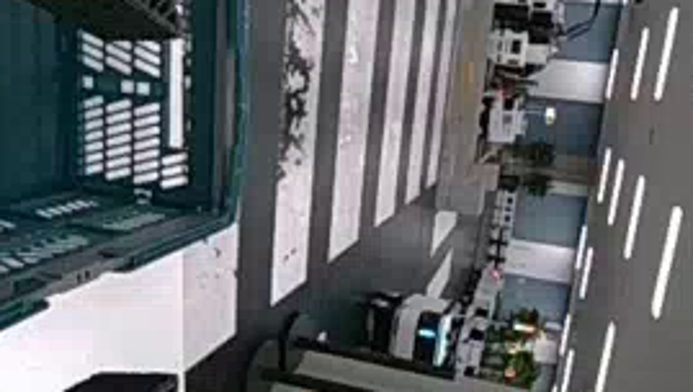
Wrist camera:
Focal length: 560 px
**Judging from the image, how far is pixel x=271, y=349 from pixel x=426, y=357? Report lengths in m. Number only.**
1.80

**What's nearer the camera in this picture, pixel x=418, y=380 or pixel x=16, y=143?**
pixel x=16, y=143

**Please verify whether the lens is less than 15 m from pixel x=629, y=362. True or false?**
true

**Find out if pixel x=222, y=122 is farther than 0.2 m from the camera
True or false?**
true

**Less than 3 m between the lens and pixel x=426, y=357? True or false?**
false

**How long would a straight line from pixel x=222, y=122 to pixel x=418, y=380 be? Report lengths in m. Number only.**
2.92

**I'd like to know the distance between pixel x=562, y=284 and pixel x=629, y=362. Report lengths in m. Number only.**
6.01

